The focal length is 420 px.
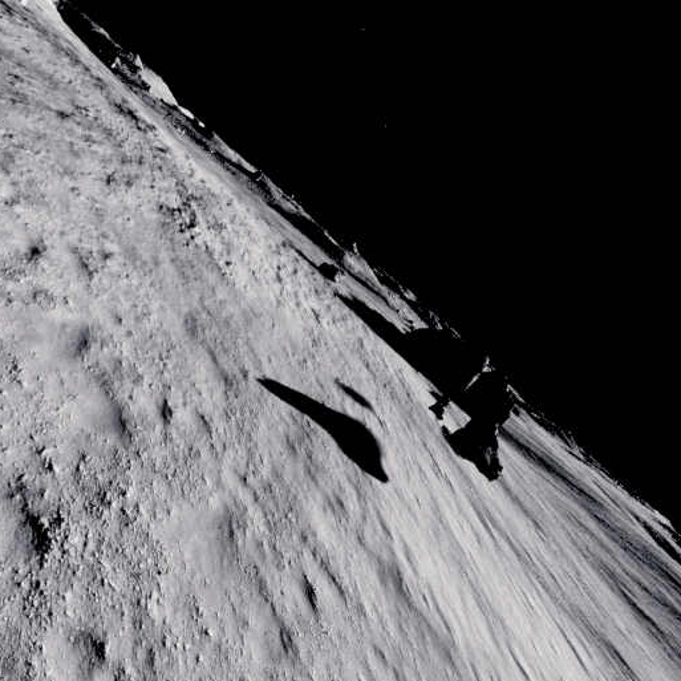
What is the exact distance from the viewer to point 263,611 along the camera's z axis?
674cm

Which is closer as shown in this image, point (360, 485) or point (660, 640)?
point (360, 485)

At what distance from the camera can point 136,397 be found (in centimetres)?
752

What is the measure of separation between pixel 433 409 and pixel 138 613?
66.0 feet

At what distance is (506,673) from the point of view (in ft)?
42.6

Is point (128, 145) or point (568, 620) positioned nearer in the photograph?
point (128, 145)

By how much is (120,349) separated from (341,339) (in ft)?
58.9

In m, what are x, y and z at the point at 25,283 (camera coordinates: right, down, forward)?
(-5.44, -1.00, 7.04)

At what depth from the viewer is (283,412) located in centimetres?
1233

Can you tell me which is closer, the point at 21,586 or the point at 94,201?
the point at 21,586

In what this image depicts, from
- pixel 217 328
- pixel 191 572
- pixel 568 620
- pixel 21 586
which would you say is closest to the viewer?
pixel 21 586

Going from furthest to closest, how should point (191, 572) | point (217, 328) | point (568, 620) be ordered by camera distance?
point (568, 620)
point (217, 328)
point (191, 572)

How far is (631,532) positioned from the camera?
84.9 meters

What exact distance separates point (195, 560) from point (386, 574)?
610cm

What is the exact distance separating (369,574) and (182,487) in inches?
211

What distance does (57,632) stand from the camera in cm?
434

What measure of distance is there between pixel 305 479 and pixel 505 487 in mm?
36264

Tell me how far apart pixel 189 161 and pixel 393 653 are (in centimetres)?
2808

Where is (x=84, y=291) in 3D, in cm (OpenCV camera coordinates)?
(-517, -101, 827)

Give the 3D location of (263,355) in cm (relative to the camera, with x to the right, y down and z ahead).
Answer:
(-257, 43, 1403)

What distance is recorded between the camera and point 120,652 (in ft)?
15.4

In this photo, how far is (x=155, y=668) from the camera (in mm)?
4905

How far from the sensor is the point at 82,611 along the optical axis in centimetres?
465
